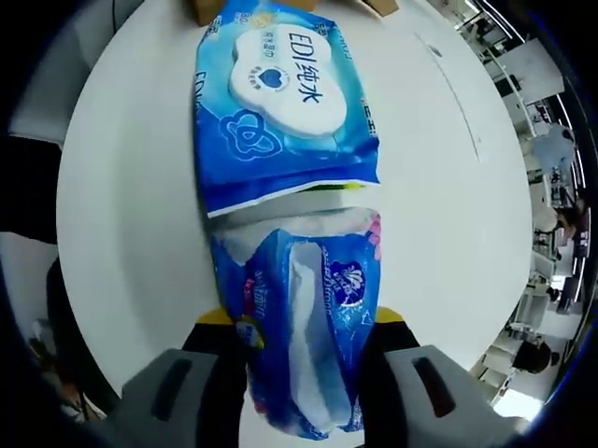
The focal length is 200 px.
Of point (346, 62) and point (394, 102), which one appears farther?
point (394, 102)

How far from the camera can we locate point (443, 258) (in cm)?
16.9

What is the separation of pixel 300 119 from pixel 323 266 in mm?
76

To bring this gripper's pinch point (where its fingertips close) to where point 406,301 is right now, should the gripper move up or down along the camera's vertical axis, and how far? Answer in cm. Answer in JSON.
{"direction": "down", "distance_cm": 2.2}

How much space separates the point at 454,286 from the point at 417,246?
0.318 feet

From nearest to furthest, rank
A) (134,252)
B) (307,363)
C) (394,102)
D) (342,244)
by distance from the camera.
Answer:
(307,363)
(342,244)
(134,252)
(394,102)

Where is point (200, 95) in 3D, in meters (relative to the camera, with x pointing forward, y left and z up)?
(0.081, 0.054, 0.068)

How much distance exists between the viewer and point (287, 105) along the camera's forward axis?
9.4 centimetres

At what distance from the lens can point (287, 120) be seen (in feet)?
0.31

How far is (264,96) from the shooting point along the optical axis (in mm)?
91

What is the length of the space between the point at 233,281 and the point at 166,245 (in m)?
0.07

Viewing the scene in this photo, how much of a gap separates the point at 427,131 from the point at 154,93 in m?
0.28

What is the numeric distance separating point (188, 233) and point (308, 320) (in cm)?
10.0

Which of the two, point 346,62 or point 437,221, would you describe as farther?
point 437,221

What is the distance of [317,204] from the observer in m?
0.14

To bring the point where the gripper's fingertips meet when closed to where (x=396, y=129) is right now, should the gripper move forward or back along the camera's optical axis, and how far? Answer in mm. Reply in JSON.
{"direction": "forward", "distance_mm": 33}

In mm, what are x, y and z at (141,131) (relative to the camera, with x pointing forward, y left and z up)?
(110, 130, 74)

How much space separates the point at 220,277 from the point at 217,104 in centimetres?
9.1

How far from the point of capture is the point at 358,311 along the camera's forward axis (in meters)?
0.07

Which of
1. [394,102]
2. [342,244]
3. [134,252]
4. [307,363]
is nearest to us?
[307,363]

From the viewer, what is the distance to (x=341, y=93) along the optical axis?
0.346 ft

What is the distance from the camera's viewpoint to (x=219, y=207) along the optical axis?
0.274 feet

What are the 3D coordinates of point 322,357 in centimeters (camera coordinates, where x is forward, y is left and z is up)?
(6.3, -0.9, -5.3)

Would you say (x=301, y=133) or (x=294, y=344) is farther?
(x=301, y=133)

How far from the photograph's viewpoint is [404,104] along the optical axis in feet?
0.55

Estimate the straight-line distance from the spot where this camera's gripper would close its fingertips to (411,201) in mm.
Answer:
121

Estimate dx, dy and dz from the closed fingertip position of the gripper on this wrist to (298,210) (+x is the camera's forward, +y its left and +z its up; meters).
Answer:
(0.009, 0.012, 0.062)
